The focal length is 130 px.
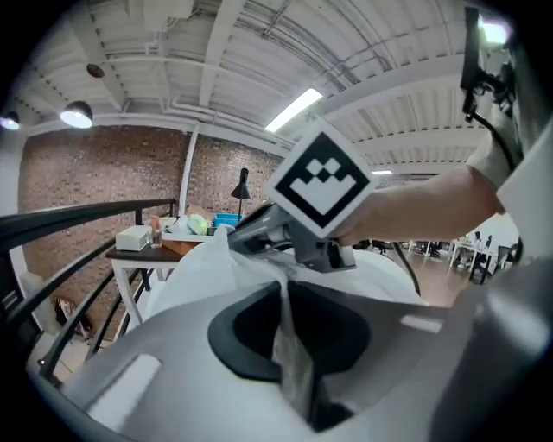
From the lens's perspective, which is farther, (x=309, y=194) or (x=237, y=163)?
(x=237, y=163)

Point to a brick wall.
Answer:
(96, 173)

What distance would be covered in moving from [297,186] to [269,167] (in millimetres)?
3263

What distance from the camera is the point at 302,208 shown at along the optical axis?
0.092 m

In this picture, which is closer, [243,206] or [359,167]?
[359,167]

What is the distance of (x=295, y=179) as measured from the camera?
8.7 centimetres

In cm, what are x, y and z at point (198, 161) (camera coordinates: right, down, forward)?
(-164.3, -113.1, 226.2)

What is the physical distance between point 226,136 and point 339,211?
3.168 metres

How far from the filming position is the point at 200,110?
5.608 feet

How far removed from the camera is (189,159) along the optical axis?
2.060 metres

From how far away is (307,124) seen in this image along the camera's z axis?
2.130 metres

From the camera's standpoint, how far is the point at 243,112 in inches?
89.38

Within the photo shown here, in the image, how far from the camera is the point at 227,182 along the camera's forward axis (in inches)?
103.87

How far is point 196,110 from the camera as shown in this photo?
1754 millimetres

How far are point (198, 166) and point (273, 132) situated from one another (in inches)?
66.94

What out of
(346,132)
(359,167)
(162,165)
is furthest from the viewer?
(346,132)

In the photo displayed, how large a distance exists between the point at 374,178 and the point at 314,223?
0.174ft

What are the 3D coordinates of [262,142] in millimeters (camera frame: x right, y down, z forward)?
(-431, -1812, 2883)
